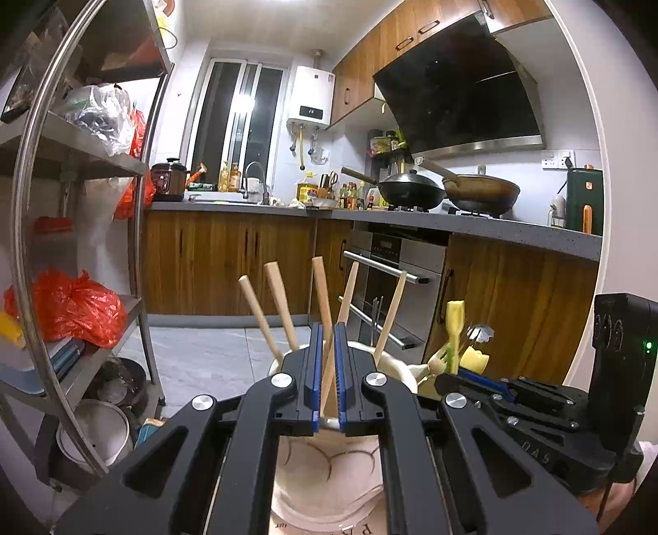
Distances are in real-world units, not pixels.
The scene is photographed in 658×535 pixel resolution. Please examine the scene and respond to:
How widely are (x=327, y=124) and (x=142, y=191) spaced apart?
5.435 ft

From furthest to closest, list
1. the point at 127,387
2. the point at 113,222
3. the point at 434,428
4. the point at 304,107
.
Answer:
1. the point at 304,107
2. the point at 113,222
3. the point at 127,387
4. the point at 434,428

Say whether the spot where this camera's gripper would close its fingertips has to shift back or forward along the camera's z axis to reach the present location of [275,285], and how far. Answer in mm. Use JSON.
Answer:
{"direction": "forward", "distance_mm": 20}

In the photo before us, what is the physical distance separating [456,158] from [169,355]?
1.896 meters

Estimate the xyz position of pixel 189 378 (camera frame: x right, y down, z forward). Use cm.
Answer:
(-63.5, 50.5, 98.0)

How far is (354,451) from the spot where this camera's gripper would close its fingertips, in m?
0.063

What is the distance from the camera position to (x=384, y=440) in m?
0.062

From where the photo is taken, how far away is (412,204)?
1137mm

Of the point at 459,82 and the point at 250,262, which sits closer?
the point at 459,82

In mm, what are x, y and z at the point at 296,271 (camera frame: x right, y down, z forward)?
(-187, 8, 1613)

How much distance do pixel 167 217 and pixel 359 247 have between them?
1096mm

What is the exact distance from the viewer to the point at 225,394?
94.0cm

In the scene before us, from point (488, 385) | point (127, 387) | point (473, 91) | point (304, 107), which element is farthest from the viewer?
point (304, 107)

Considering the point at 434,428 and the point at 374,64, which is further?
the point at 374,64

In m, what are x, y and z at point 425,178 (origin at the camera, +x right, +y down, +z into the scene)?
(0.466, -0.430, 1.078)

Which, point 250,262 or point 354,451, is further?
point 250,262

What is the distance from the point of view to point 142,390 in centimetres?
62.4

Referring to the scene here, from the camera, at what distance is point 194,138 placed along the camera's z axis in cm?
173.9

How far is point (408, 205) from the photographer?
1.154 metres

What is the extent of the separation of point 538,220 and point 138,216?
1.477 metres

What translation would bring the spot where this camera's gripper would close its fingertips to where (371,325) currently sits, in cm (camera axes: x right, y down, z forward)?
(16.5, 16.7, 77.5)

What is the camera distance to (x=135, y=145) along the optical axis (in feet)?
2.927

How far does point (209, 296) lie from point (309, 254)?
68.1cm

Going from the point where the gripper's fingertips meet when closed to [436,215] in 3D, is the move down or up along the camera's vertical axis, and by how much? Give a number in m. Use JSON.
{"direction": "up", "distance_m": 0.183}

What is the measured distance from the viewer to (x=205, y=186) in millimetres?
1801

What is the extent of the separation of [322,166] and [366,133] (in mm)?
473

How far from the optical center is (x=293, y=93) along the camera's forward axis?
167.3 centimetres
